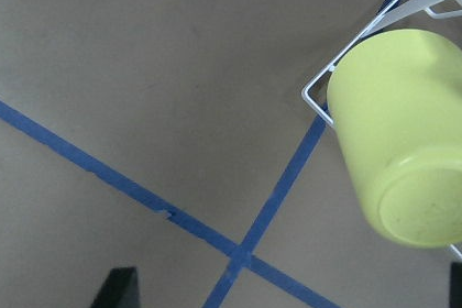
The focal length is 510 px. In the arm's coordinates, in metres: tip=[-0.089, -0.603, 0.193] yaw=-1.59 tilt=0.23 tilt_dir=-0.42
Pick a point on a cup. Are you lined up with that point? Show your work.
Cup: at (406, 108)
Going straight down, the gripper lands at: (246, 205)
Error right in the image ≈ 0.059 m
Error up in the image ≈ 0.055 m
Image right, in the arm's axes = (cos(yaw), sin(yaw)) = (cos(-1.59), sin(-1.59)) = (-0.019, -1.000)
Image up, in the arm's axes = (-sin(yaw), cos(yaw)) = (1.000, -0.019)
Move = error right · image right + error up · image up = 0.059 · (-0.019, -1.000) + 0.055 · (1.000, -0.019) = (0.054, -0.060) m
Goal = tip + move = (-0.089, -0.603) + (0.054, -0.060) = (-0.035, -0.663) m
Distance to move = √(0.054² + (-0.060)²) = 0.081 m
Lined up (within 0.02 m)? 0.081 ≥ 0.02, so no
